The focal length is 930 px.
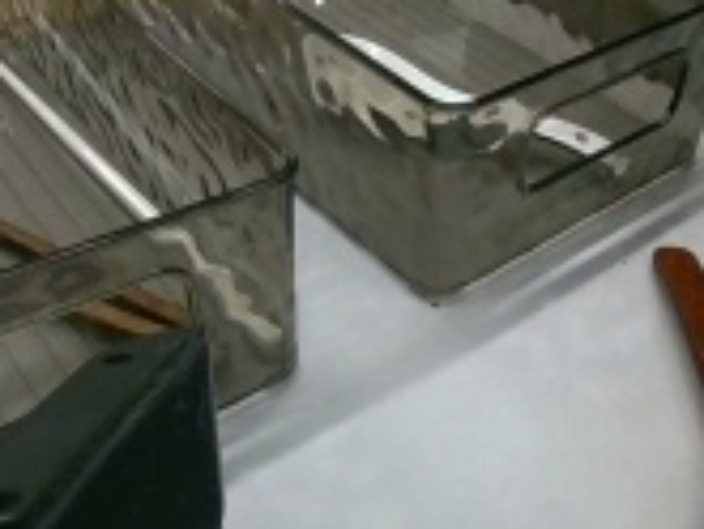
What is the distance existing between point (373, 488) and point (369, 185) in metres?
0.102

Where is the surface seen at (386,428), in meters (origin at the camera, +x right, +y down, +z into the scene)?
(0.011, 0.048, 0.272)

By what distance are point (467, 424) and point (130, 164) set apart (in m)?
0.164

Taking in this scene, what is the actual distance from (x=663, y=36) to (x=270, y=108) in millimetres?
140

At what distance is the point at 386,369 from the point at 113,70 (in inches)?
5.50

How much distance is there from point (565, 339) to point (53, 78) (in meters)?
0.233

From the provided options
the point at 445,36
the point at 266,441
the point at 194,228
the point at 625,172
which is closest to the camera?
the point at 194,228

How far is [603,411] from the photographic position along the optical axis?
27.5cm

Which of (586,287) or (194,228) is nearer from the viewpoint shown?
(194,228)

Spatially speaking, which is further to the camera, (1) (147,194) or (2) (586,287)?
(1) (147,194)

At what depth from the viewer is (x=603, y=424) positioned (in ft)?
0.889

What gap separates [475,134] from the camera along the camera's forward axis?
27.2 cm

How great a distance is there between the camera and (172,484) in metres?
0.087

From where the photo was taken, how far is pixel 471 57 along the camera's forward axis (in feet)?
1.415

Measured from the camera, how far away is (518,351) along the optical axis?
29.4 cm

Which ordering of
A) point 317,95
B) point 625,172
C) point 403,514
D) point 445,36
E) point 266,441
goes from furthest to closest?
point 445,36 > point 625,172 > point 317,95 > point 266,441 > point 403,514

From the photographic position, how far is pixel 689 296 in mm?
296

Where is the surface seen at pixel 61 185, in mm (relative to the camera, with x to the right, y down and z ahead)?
(-103, -28, 357)

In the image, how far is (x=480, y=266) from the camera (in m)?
0.312

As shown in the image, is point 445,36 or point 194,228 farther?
point 445,36

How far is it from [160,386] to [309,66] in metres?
0.233

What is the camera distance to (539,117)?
285 mm

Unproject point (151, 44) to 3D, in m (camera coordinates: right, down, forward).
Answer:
(-0.059, -0.065, 0.293)
